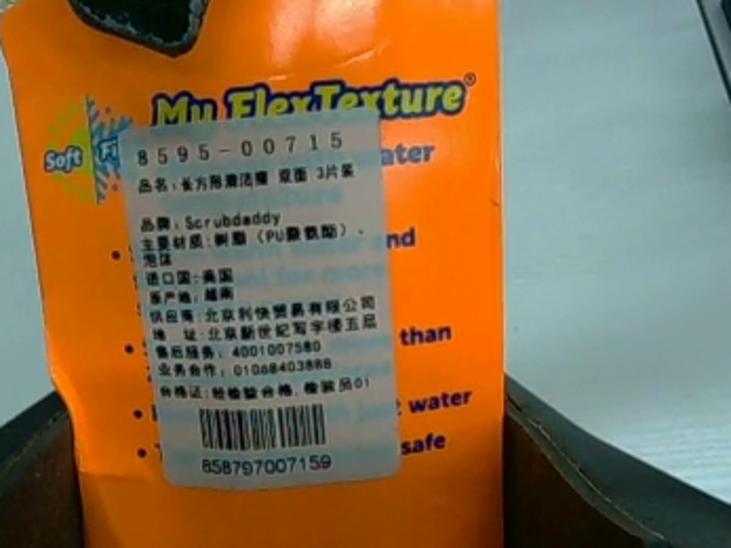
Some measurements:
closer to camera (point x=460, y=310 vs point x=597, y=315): point x=460, y=310
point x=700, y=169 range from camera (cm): 45
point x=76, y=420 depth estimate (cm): 11
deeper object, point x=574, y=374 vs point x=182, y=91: point x=574, y=374
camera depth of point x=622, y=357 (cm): 40
